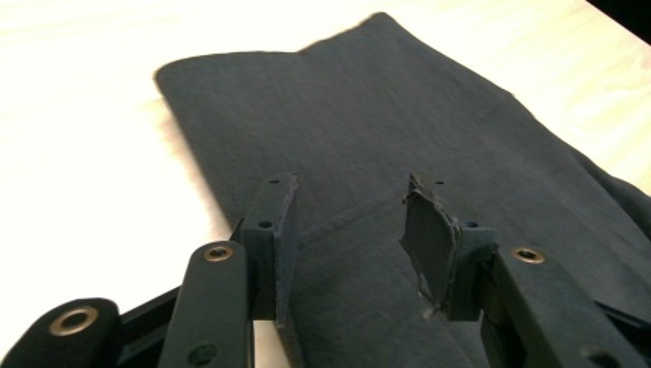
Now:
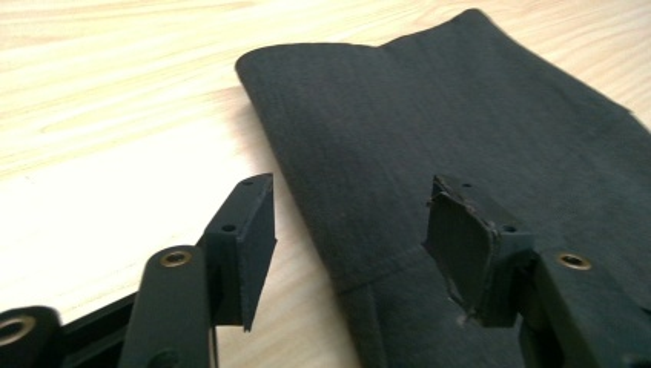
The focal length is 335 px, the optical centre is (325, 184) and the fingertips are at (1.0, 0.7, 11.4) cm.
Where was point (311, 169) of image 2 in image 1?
[223, 166]
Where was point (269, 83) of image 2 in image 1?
[183, 92]
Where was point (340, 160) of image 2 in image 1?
[247, 155]
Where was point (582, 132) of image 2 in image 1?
[474, 115]
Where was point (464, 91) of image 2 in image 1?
[372, 86]
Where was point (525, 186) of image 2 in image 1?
[421, 165]
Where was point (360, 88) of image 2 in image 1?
[272, 91]
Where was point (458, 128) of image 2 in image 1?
[365, 119]
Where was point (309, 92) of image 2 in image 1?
[221, 98]
